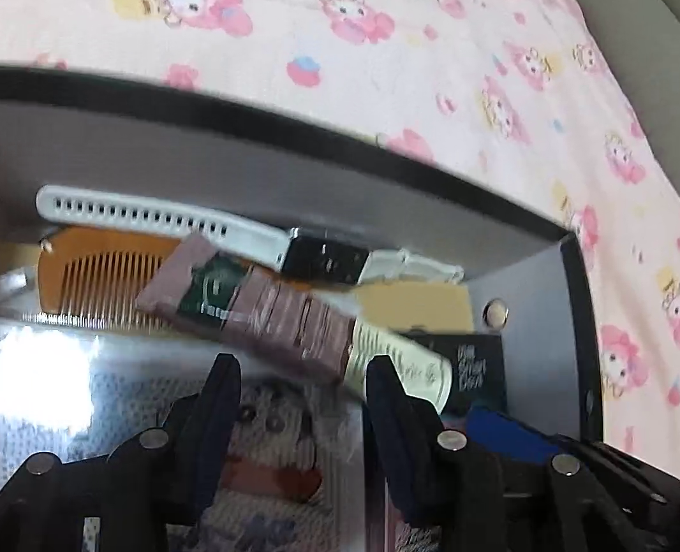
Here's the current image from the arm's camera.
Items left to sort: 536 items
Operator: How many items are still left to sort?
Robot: There are 536 items left to sort.
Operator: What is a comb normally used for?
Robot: A comb is normally used for untangling and styling hair.
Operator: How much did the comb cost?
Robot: I can't tell the comb's price from a photo.
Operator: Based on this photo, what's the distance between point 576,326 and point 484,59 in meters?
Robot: It comes to 0.347 meters.
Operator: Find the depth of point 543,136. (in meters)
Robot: I'd say 0.405 meters.
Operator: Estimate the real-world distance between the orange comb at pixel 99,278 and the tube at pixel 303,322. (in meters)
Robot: ~0.082 meters
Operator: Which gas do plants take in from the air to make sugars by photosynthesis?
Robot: Plants take in carbon dioxide for photosynthesis.
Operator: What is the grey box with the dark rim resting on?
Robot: It is resting on a pink fabric printed with cartoon characters.
